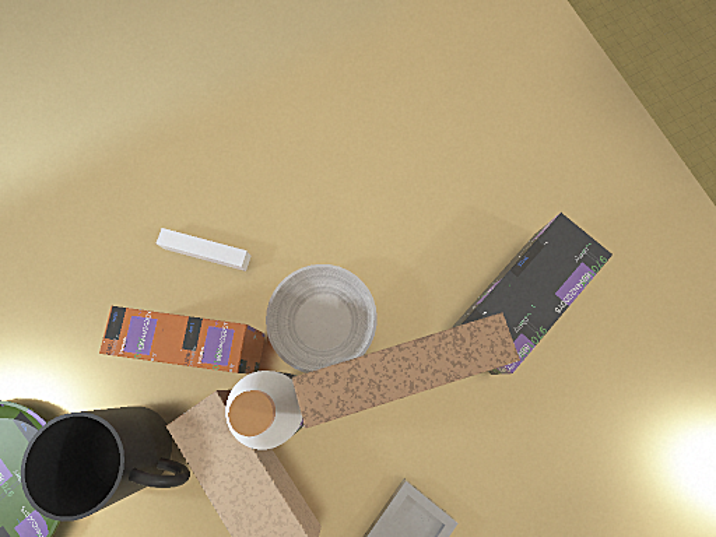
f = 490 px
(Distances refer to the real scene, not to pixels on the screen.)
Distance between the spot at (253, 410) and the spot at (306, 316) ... 7 in
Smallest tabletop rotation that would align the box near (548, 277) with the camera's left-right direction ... 47°
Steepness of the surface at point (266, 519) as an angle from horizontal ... 0°
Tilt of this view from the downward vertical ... 13°
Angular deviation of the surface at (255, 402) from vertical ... 89°
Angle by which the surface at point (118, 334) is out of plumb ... 90°
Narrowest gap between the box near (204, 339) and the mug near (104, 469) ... 2 in
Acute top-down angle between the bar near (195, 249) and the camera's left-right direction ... 15°
